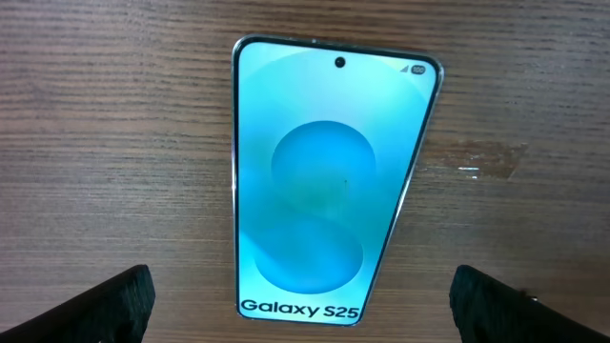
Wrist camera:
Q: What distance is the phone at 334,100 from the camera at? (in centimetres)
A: 10.9
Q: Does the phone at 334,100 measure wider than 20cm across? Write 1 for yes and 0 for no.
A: 0
